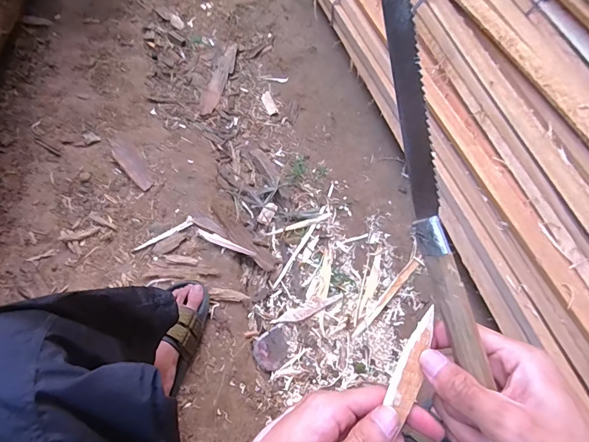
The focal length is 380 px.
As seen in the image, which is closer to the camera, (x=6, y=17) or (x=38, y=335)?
(x=38, y=335)

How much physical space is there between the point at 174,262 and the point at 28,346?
512 millimetres

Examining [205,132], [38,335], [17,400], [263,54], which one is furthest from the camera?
[263,54]

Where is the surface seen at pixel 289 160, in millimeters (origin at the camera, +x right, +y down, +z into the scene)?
(-17, -159, 1004)

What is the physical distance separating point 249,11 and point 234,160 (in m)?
0.55

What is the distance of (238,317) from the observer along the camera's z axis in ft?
2.50

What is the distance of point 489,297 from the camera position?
0.68 meters

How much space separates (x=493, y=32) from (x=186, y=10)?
953 mm

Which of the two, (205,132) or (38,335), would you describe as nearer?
(38,335)

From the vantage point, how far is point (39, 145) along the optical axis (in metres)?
0.86

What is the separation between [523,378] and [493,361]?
0.02 m

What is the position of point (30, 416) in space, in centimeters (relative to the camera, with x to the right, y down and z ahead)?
(-16.9, 12.5, 23.3)

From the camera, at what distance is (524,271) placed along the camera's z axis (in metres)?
0.63

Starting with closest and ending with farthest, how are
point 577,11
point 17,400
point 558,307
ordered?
point 17,400, point 558,307, point 577,11

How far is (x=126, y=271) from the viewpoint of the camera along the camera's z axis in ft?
2.48

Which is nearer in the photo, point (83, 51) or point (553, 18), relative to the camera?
point (553, 18)

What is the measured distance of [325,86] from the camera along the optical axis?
3.346 feet

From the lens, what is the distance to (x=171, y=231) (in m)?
0.80

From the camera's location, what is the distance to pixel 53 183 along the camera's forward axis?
2.687ft

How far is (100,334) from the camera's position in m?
0.38

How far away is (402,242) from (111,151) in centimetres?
71.2

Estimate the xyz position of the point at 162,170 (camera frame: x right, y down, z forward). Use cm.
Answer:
(-31.5, -12.1, 88.8)

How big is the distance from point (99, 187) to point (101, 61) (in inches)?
17.00
